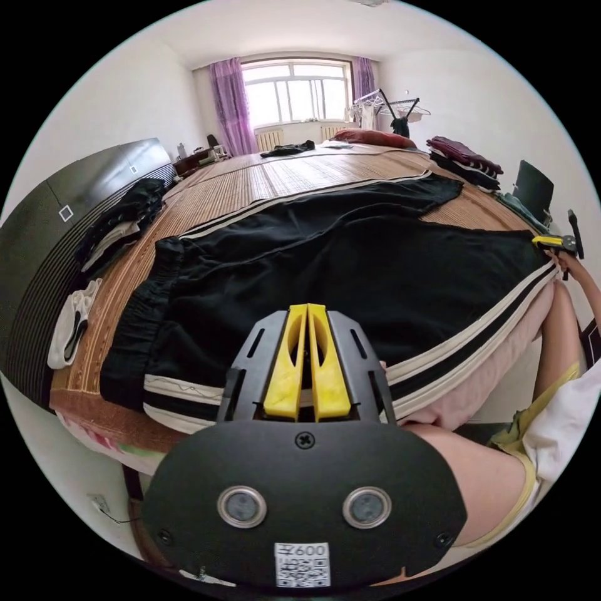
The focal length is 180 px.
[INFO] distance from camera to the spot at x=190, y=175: 163 centimeters.
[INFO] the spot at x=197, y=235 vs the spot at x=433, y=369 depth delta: 24 centimeters.
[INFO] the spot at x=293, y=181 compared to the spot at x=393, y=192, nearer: The spot at x=393, y=192.
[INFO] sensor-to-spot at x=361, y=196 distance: 45 centimeters.
